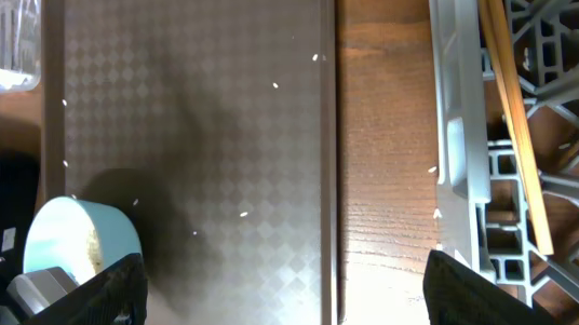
Distance the end effector must still advance to come level with the brown serving tray at x=189, y=140? (in millimeters) Reply in plain English.
=> 217 millimeters more.
Compute the lateral displacement of the brown serving tray at x=189, y=140 from the center of the fingertips. (in millimeters) Reply in plain English.
=> For the brown serving tray at x=189, y=140: 90 millimeters left.
